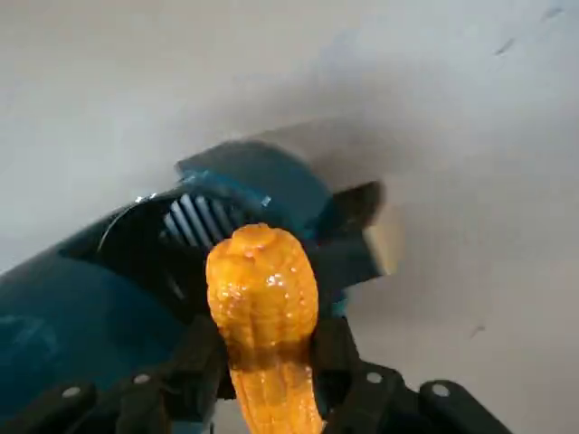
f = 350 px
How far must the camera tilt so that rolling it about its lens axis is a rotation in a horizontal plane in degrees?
26°
